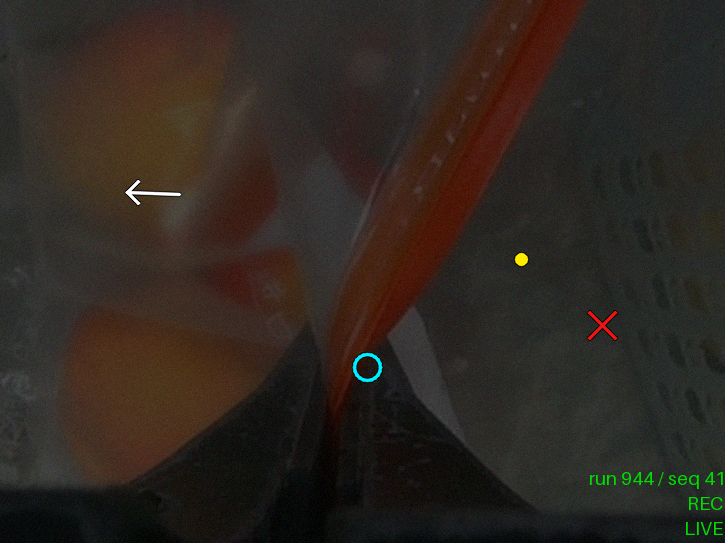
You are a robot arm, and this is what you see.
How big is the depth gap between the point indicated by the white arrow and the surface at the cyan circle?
About 19.5 centimeters further away.
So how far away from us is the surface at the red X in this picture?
38.3 centimeters.
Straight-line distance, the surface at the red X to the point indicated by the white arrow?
I get 20.1 centimeters.
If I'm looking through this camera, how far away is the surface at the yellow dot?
Close to 37.3 centimeters.
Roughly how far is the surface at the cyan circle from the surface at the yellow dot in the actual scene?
~26.6 centimeters
